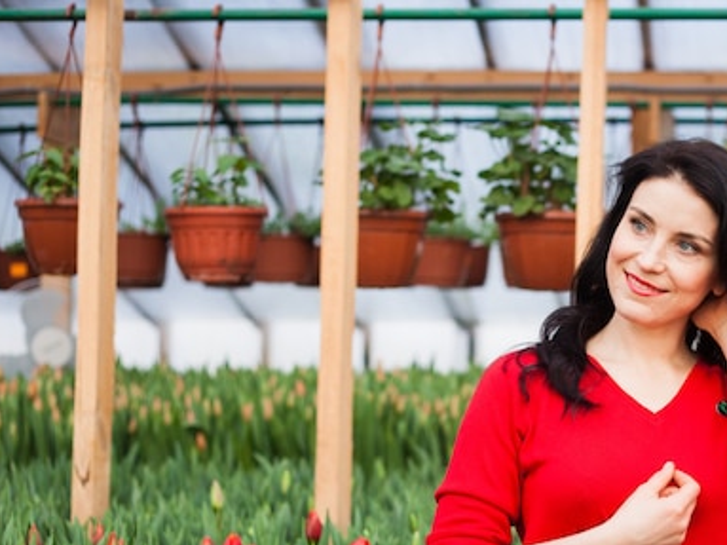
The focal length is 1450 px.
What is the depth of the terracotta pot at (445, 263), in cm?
546.1
